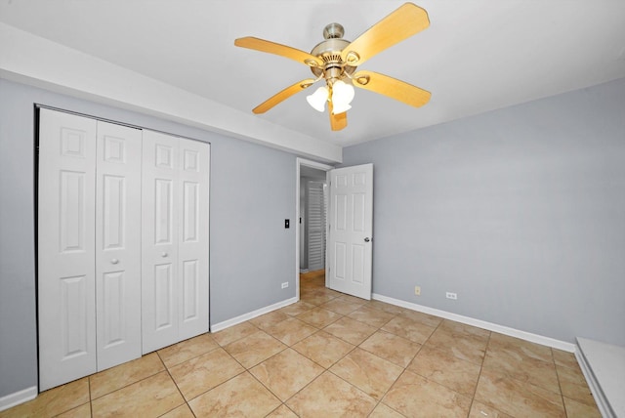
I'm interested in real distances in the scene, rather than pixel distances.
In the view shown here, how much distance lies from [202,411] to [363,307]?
2.25 metres

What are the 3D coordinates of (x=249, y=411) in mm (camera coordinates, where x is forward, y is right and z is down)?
(1511, -419, 1348)

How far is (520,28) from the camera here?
142 centimetres

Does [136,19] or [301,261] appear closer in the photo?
[136,19]

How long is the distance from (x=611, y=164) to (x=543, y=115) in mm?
700

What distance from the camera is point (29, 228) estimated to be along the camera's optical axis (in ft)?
5.22

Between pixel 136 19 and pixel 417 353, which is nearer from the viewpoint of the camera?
pixel 136 19

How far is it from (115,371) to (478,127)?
4.32m

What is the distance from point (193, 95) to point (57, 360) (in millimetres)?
2434

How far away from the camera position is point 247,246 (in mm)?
2842

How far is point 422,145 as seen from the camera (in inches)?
122

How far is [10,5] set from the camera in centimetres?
128

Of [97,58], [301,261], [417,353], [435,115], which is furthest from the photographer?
[301,261]

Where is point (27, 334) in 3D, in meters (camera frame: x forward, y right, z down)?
(1.59, -1.99, 0.88)

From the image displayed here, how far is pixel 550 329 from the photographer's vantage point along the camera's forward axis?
2.25 m

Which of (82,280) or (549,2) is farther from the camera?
(82,280)

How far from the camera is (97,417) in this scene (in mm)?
1450

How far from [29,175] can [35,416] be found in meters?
1.58

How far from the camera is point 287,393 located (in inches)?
65.7

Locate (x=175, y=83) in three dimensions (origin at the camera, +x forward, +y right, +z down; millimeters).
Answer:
(2066, -1249, -1142)

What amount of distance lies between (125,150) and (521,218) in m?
3.92

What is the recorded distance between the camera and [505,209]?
98.6 inches

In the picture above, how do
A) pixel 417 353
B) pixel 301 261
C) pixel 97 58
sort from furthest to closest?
pixel 301 261, pixel 417 353, pixel 97 58
